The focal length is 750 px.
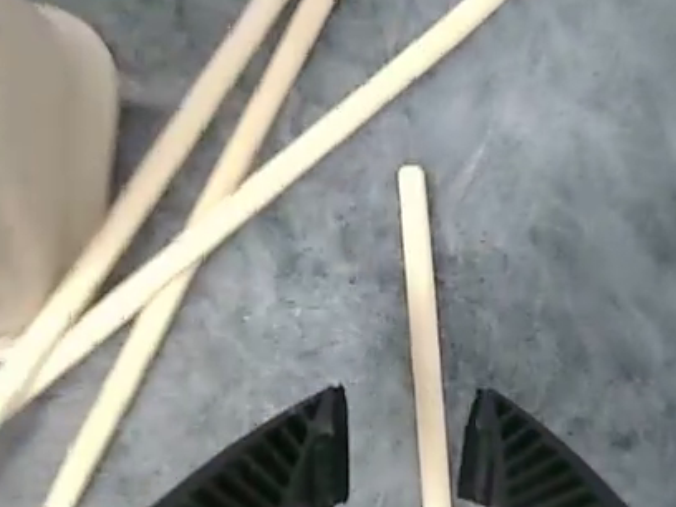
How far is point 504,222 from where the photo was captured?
15.4cm

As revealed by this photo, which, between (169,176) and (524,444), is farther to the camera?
(169,176)

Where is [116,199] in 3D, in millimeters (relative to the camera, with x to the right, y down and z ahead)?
(-46, -11, 162)

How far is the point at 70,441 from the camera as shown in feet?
0.517

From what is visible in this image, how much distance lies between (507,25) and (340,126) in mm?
42

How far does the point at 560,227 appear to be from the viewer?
0.501 ft

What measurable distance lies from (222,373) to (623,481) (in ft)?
0.280

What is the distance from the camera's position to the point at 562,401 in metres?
0.149

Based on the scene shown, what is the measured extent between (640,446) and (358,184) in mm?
79

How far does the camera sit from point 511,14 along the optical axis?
159 mm

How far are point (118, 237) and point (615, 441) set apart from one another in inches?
4.33

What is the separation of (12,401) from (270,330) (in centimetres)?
5.0

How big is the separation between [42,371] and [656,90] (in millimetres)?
137

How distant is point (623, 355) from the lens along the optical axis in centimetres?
14.9

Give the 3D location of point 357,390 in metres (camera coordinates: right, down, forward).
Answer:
(0.004, 0.028, 0.153)

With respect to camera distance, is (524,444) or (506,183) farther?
(506,183)

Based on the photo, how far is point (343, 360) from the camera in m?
0.154

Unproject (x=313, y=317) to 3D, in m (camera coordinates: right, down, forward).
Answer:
(-0.005, 0.013, 0.156)

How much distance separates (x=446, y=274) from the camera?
154 mm

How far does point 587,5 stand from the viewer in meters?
0.157
